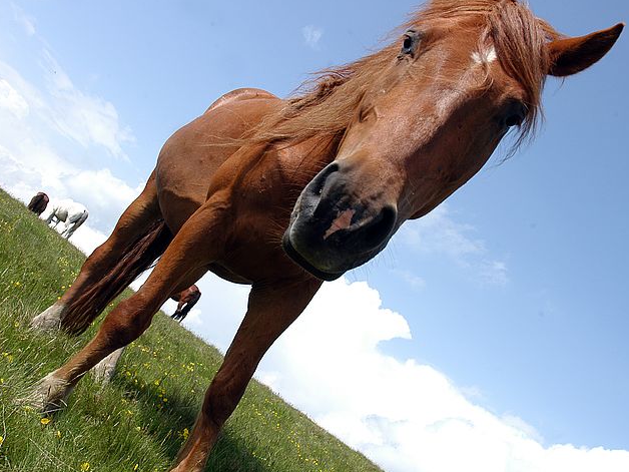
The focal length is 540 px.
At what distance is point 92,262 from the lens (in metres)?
5.40

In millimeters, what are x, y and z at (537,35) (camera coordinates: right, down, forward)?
(1284, -1159, 3295)

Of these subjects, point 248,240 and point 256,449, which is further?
point 256,449

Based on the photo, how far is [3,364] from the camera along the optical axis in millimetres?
2988

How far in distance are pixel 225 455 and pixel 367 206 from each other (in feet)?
10.6

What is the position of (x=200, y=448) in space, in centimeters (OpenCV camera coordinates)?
(-78, 145, 360)

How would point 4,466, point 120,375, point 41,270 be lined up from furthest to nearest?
point 41,270 → point 120,375 → point 4,466

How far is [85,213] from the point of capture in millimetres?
27331

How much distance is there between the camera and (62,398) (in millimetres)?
3346

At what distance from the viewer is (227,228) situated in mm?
3799

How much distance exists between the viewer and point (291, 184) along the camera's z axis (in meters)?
3.60

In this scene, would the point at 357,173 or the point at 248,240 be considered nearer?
the point at 357,173

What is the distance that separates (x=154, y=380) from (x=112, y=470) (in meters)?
2.80

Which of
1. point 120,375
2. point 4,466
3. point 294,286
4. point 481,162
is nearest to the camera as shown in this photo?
point 4,466

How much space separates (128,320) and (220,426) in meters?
0.99

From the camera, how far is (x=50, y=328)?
4.72 meters

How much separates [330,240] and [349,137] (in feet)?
3.00

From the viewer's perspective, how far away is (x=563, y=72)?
3853mm

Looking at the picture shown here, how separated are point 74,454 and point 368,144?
2.22 m

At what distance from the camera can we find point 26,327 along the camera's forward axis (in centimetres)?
410

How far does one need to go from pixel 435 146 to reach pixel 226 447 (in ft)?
11.4

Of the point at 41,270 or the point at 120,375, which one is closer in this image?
the point at 120,375

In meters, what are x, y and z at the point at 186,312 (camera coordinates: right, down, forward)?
(-5.24, 3.11, 21.69)
